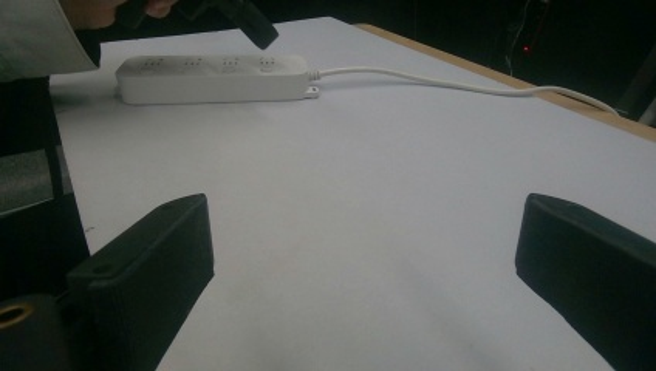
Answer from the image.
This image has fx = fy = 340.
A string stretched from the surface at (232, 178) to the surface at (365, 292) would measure 141 mm.
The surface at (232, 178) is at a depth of 269 mm.
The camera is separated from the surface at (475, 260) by 219 mm.
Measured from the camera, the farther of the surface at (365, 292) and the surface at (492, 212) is the surface at (492, 212).
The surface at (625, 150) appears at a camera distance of 347 mm.
